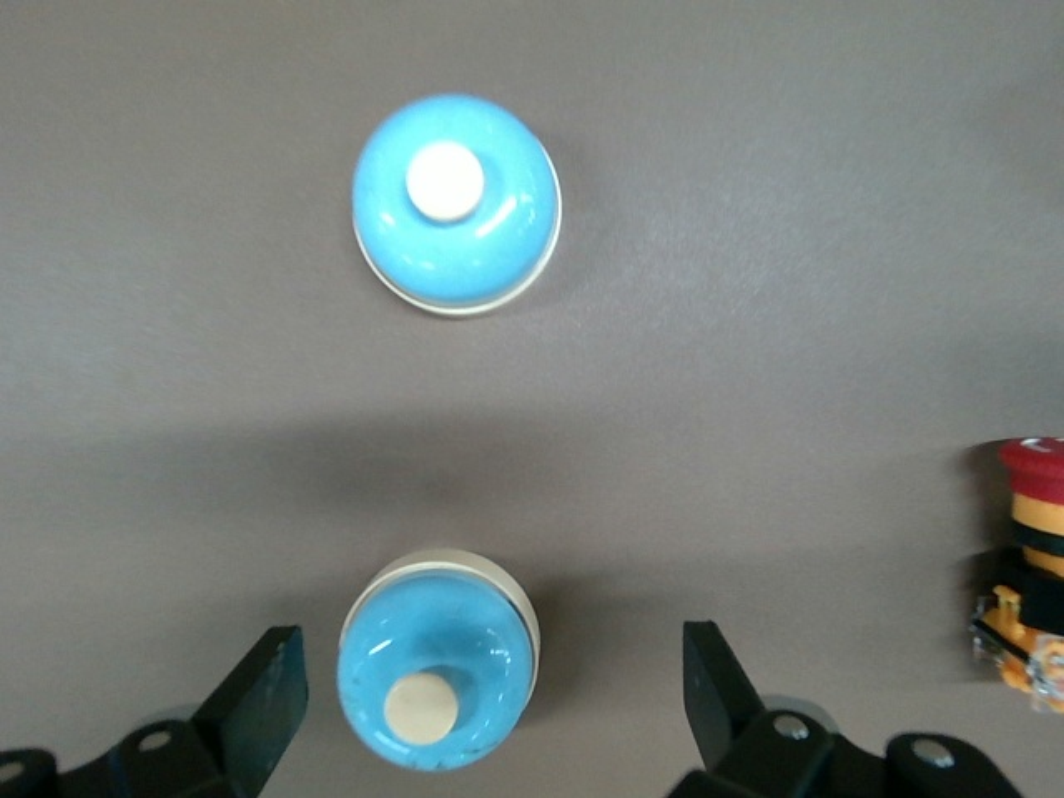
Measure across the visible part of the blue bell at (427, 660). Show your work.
Physical size ≈ 5.8 cm
Edge pixels: (338, 660), (537, 660)
Apparent size = 537 - 338 = 199 px
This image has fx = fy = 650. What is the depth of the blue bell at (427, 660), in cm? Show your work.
Depth = focal length · physical size / apparent size = 650 · 5.8 / 199 = 18.9 cm
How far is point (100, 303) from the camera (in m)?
0.211
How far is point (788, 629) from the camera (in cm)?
21.3
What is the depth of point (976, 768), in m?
0.092
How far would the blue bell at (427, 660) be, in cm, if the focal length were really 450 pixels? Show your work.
Depth = focal length · physical size / apparent size = 450 · 5.8 / 199 = 13.1 cm
